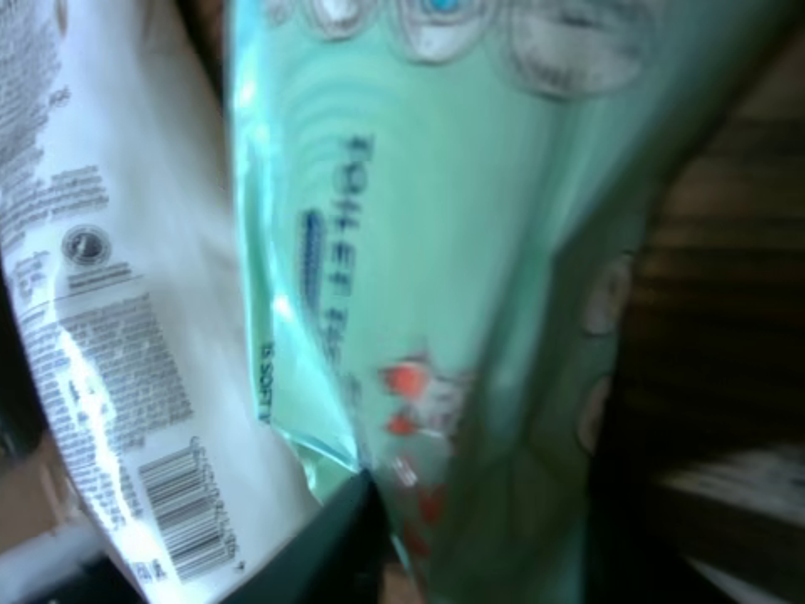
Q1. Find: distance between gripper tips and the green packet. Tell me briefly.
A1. The Euclidean distance from the gripper fingertips to the green packet is 6.4 centimetres.

